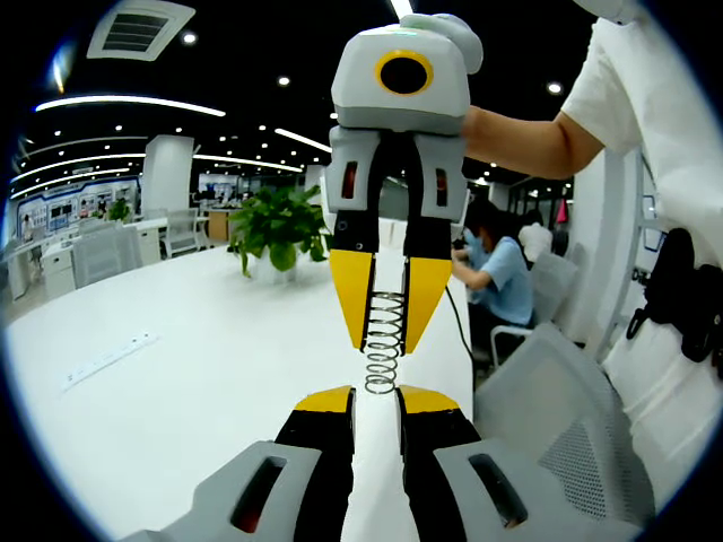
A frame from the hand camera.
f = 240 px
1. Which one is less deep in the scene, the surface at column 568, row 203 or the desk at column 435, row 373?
the desk at column 435, row 373
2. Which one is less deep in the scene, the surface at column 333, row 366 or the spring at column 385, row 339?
the spring at column 385, row 339
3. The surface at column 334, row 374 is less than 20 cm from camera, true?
no
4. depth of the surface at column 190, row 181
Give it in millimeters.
4306 mm
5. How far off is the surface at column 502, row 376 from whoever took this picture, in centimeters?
30.2 cm
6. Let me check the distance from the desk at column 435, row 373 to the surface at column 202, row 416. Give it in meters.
0.378 m
